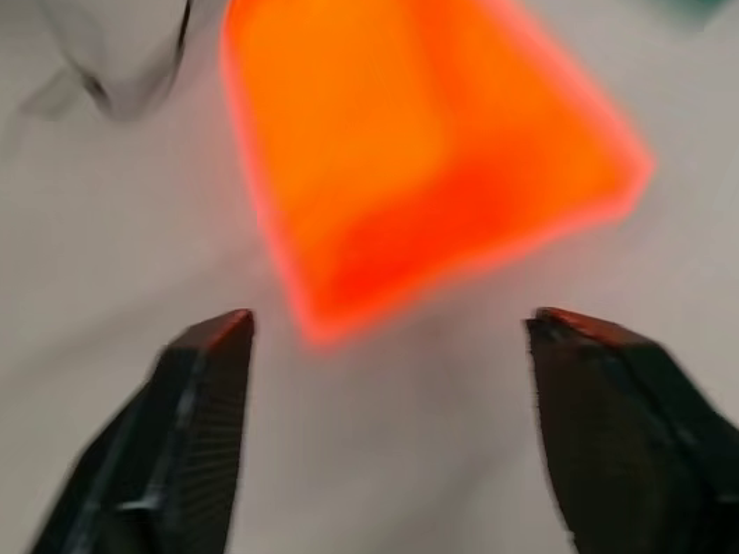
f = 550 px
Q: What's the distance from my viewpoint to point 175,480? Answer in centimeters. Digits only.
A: 5.9
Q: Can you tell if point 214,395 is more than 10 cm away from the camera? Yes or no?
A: No
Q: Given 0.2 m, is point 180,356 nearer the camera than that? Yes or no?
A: Yes
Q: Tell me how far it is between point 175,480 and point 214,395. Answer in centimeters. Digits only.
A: 1.5
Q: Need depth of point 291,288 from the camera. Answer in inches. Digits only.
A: 7.4
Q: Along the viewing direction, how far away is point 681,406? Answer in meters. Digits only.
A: 0.066
